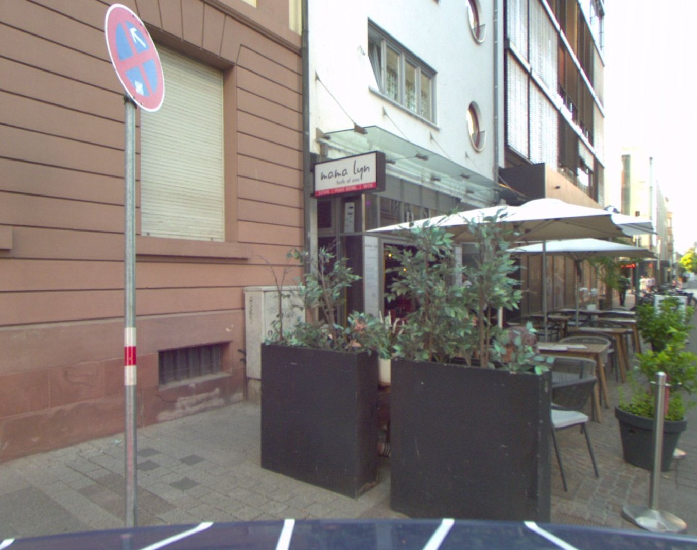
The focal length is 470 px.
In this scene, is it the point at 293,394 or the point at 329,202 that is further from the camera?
the point at 329,202

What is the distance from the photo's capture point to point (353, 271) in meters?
9.50

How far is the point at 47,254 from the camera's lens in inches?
145

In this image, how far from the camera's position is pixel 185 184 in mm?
5166

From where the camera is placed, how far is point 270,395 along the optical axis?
347 cm

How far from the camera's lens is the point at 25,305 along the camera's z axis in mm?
3554

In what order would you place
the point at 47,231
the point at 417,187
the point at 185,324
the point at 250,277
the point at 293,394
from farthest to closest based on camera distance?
the point at 417,187
the point at 250,277
the point at 185,324
the point at 47,231
the point at 293,394

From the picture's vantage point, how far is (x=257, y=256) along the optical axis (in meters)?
5.84

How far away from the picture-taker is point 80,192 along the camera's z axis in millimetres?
3930

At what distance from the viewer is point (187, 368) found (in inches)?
200

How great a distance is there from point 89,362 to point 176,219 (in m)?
1.82

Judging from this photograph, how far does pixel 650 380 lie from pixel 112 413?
4.04 meters

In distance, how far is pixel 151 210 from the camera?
4.81m

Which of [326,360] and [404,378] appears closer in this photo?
[404,378]

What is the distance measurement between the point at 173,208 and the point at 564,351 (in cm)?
525

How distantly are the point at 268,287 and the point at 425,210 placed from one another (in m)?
5.06

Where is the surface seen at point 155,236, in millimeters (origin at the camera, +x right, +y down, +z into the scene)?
(-2120, -418, 4839)

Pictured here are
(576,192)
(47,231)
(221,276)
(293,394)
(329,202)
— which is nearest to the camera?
(293,394)

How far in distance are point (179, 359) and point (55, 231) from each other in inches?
69.8

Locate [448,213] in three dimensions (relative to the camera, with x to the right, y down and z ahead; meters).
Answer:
(2.14, -1.40, 11.05)

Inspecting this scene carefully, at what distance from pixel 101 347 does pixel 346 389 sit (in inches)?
95.2

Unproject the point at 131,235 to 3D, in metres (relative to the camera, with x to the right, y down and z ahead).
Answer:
(-2.15, -0.38, 4.34)

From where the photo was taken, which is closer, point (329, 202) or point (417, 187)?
point (329, 202)
